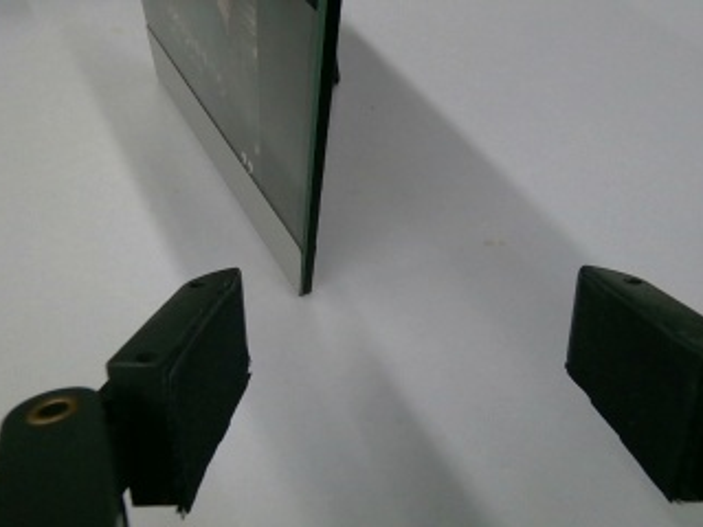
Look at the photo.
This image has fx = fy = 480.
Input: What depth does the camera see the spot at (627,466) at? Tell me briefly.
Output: It's about 151 mm away.
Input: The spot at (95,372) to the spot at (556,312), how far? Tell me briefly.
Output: Best guess: 174 mm.
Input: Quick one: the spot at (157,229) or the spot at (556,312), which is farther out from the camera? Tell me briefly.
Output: The spot at (157,229) is deeper.
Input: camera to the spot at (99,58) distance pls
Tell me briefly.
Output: Somewhere near 270 mm.
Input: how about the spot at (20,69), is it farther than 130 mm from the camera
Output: Yes.
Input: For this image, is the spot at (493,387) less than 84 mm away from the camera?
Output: No.
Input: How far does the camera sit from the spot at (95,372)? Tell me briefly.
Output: Estimated at 181 mm.
